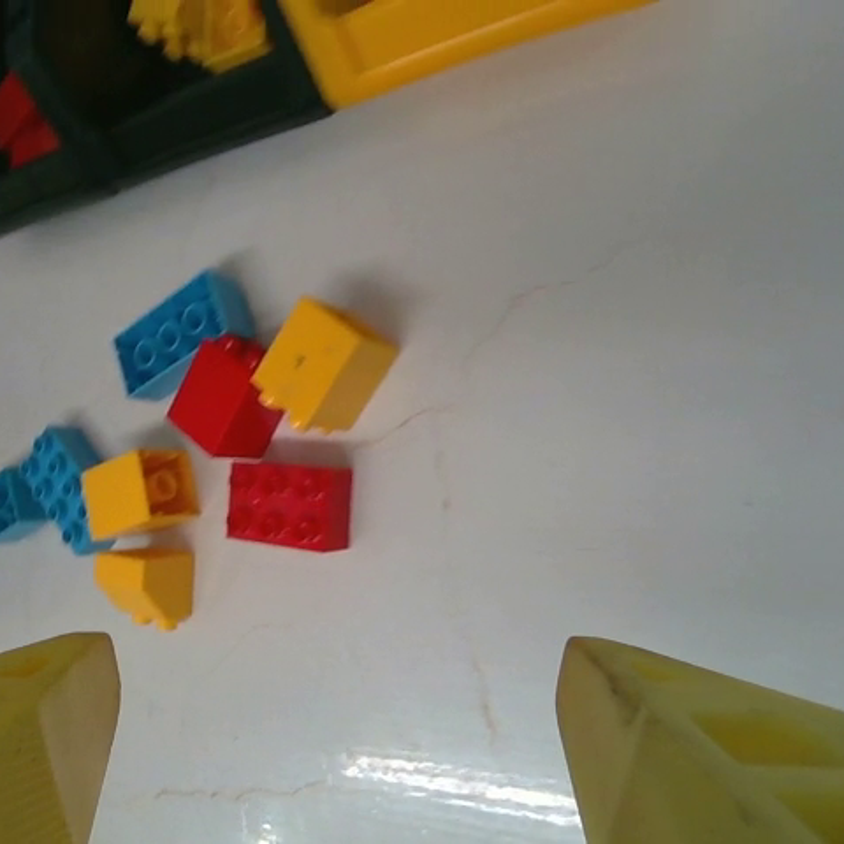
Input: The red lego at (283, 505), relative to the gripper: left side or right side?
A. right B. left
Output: B
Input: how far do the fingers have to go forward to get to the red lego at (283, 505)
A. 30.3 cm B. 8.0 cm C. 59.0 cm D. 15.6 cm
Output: D
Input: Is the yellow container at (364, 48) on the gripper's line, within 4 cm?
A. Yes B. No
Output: B
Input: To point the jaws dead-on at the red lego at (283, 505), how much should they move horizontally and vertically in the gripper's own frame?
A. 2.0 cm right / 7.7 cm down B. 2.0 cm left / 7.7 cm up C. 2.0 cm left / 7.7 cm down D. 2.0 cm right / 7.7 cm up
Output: C
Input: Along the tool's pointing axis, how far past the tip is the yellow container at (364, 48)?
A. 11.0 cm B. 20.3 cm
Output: B
